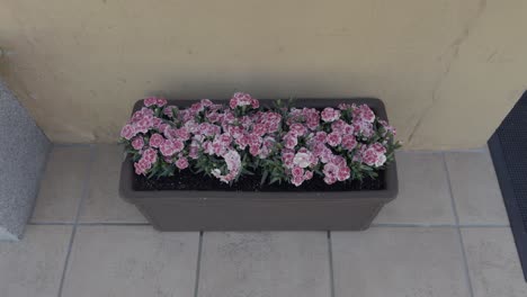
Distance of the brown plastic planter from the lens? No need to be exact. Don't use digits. One hundred fifty-five centimetres.
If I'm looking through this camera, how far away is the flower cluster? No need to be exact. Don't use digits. One hundred fifty-two centimetres.
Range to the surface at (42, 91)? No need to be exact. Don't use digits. One hundred sixty-eight centimetres.
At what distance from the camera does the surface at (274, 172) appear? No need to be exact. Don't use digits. One hundred fifty-three centimetres.
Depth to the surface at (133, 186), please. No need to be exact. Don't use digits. One hundred fifty-six centimetres.
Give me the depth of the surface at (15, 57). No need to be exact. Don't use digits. One hundred fifty-seven centimetres.
